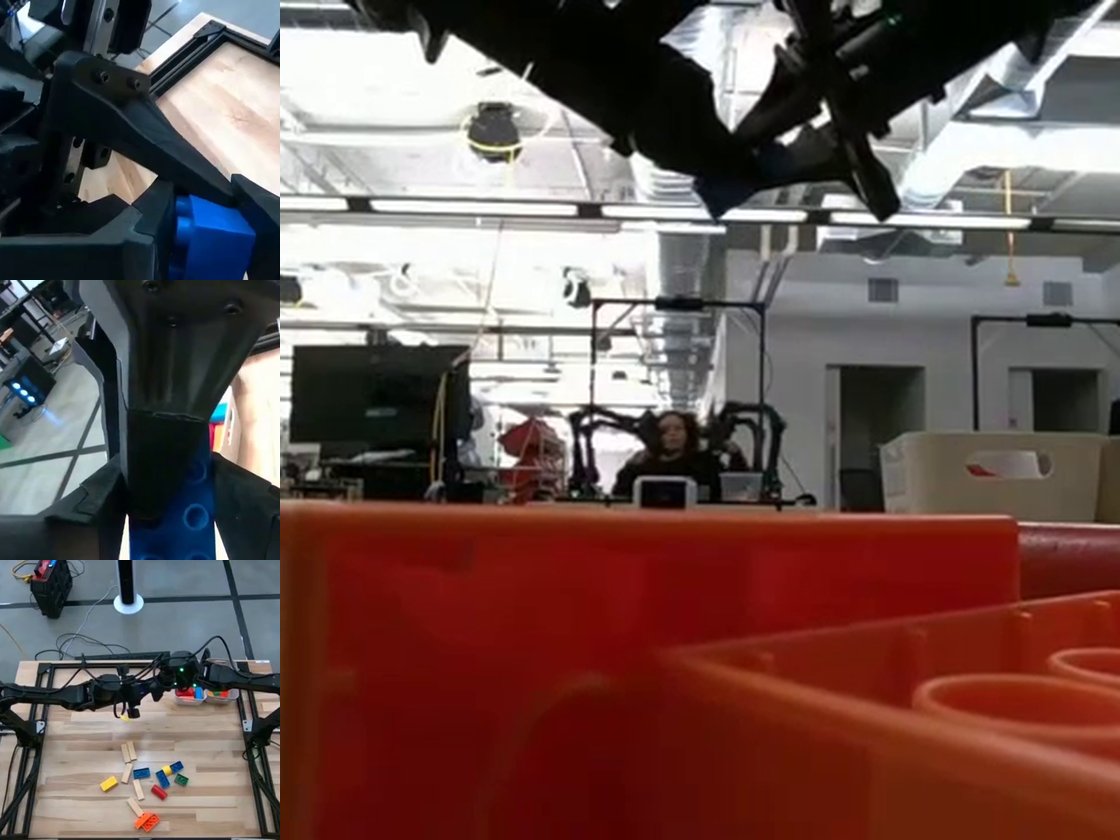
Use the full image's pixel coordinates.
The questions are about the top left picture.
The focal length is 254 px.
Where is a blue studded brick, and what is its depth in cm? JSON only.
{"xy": [210, 233], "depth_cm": 7.5}
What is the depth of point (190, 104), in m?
0.520
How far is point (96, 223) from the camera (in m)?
0.116
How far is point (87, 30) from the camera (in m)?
0.115
